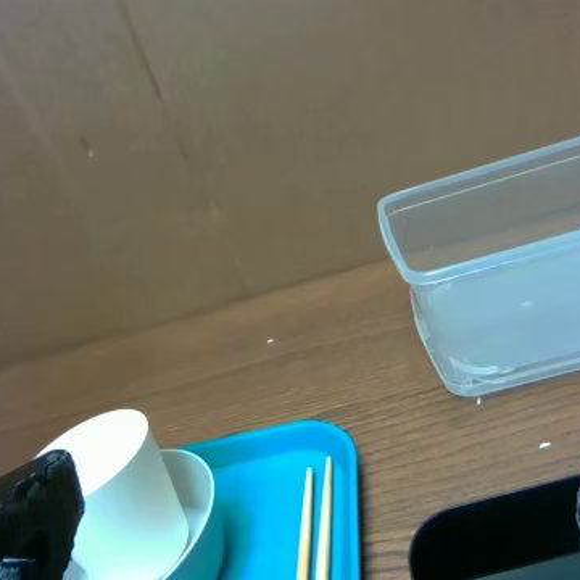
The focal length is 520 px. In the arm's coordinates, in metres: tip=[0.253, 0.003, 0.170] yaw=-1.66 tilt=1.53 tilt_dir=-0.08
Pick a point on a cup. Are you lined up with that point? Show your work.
Cup: at (132, 529)
Going straight down, the gripper lands: below the image
Offset right in the image ~ -0.149 m
Offset up in the image ~ 0.119 m
Image right, in the arm's axes = (cos(yaw), sin(yaw)) = (cos(-1.66), sin(-1.66)) = (-0.089, -0.996)
Image up, in the arm's axes = (-sin(yaw), cos(yaw)) = (0.996, -0.089)
Move = offset right * image right + offset up * image up = -0.149 * (-0.089, -0.996) + 0.119 * (0.996, -0.089) = (0.132, 0.138) m
Goal = tip + move = (0.253, 0.003) + (0.132, 0.138) = (0.385, 0.141) m
Length of the move = sqrt(0.132**2 + 0.138**2) = 0.191 m
Lined up (within 0.02 m)? 0.191 >= 0.02, so no
